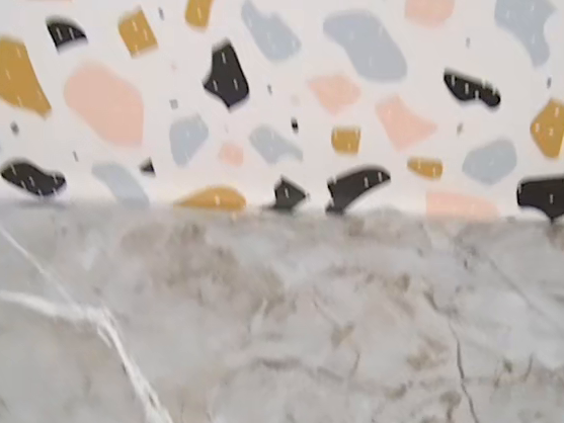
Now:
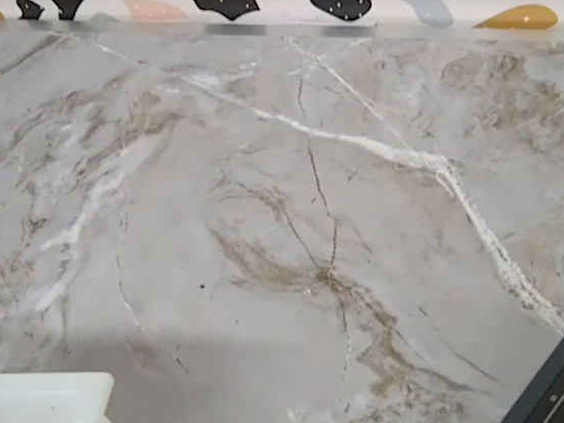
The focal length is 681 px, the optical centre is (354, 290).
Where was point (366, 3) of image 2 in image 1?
[59, 180]
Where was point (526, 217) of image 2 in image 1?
[183, 364]
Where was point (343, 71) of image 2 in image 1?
[19, 235]
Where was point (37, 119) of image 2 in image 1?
out of view
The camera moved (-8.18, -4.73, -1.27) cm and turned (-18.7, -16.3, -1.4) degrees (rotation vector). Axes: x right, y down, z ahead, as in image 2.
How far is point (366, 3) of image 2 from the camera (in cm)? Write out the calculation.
Match in image 1: (59, 180)
Lens distortion: small, but non-square pixels can throw off triangulation
Estimated depth ≈ 52.4 cm
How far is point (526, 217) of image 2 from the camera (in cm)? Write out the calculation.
Match in image 1: (183, 364)
Lens distortion: small
With the camera's turn undone = (183, 364) rotated by (18.7, 16.3, 1.4) degrees = (382, 137)
Shift in x = 382 − 526 = -144 px
Pixels from centre = 382 − 354 = 28 px
Depth = (focal length × move right − pixels from centre × move ahead) ÷ shift = (681 × (-8.18) − 28 × (-1.27)) ÷ (-144) = (-5570.58 − (-35.56)) ÷ (-144) = -5535.02 ÷ (-144) = 38.4 cm
